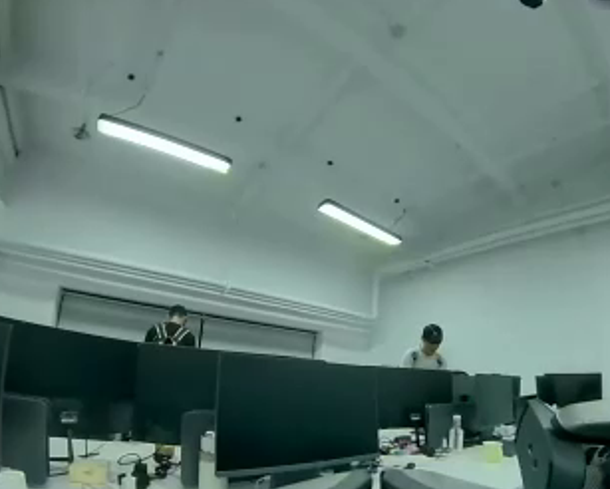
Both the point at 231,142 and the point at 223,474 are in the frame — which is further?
the point at 231,142

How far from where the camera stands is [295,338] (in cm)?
436.2

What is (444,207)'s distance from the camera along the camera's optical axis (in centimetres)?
381.4

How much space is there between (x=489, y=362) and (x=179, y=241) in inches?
159.49

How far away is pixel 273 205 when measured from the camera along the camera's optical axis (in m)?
4.242

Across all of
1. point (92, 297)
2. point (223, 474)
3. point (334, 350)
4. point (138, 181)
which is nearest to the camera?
point (223, 474)

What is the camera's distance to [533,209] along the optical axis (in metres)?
3.093

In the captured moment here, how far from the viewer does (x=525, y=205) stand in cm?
320.7

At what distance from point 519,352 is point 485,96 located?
2732mm

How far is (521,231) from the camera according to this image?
3.033 meters

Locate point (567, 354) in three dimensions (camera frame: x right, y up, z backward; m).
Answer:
(2.745, -1.027, -2.250)

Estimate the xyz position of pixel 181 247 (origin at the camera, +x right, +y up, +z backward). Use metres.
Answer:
(-1.489, 0.002, -3.684)

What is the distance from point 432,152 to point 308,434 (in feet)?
10.224

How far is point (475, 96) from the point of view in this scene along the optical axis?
2371 mm

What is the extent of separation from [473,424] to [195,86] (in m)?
3.443

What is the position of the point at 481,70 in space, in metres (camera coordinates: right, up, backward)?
(1.344, 1.517, -2.154)

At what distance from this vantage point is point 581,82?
1871 mm

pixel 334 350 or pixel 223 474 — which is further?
pixel 334 350

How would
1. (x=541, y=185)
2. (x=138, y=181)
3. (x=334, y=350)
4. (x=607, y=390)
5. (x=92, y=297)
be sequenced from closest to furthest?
(x=607, y=390)
(x=541, y=185)
(x=92, y=297)
(x=138, y=181)
(x=334, y=350)

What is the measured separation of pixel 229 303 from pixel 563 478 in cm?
384.0

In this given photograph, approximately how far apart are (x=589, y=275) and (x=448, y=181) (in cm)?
196.1

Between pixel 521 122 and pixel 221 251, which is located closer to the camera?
pixel 521 122

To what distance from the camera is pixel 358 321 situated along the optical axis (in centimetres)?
454.2
